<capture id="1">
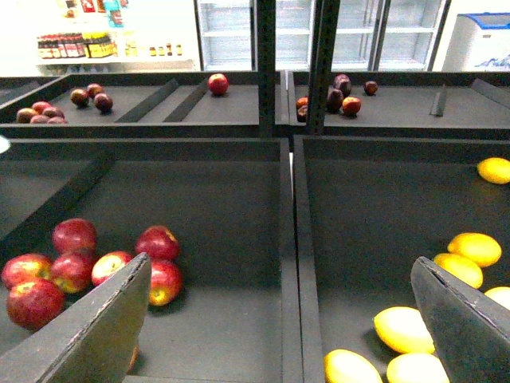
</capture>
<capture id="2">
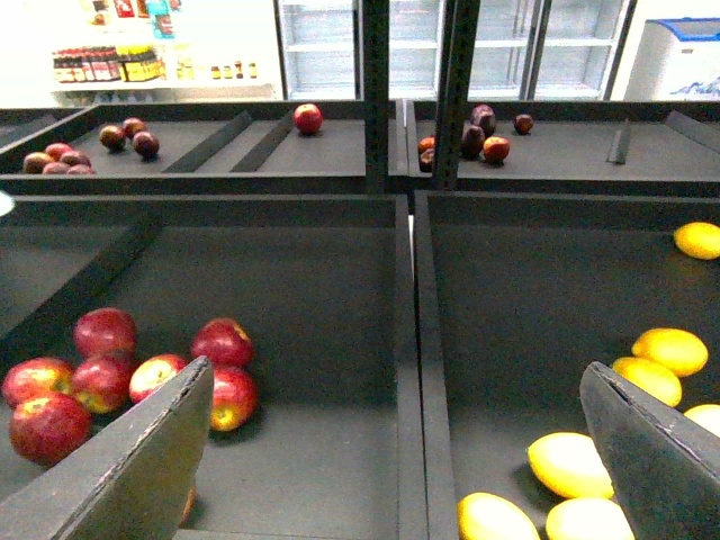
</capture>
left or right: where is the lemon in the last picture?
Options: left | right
right
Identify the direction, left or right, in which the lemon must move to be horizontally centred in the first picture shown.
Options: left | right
left
